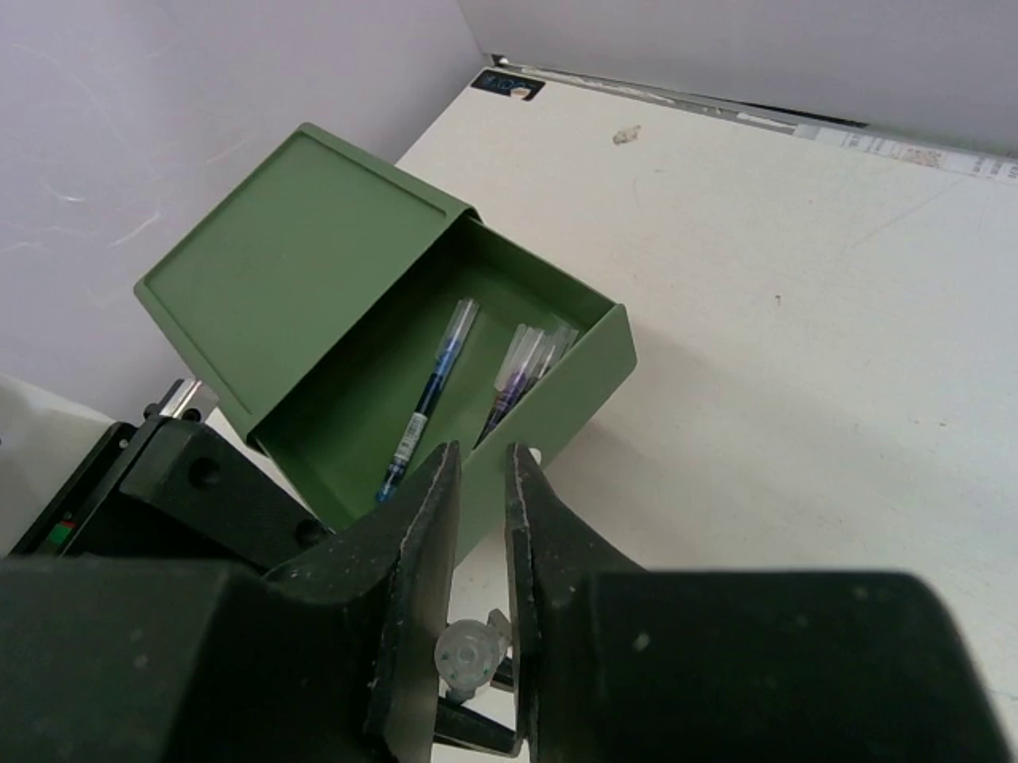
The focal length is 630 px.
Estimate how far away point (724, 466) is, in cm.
45.9
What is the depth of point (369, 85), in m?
0.758
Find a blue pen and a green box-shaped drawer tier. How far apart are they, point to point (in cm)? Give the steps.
Blue pen: pixel (465, 313), depth ≈ 40.5 cm
Green box-shaped drawer tier: pixel (309, 298), depth ≈ 37.8 cm
Offset across the image ≈ 9.3 cm
Depth offset = 40.5 - 37.8 = 2.7 cm
Total distance = √(offset across the image² + depth offset²) = √(9.3² + 2.7²) = 9.7 cm
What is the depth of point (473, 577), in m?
0.489
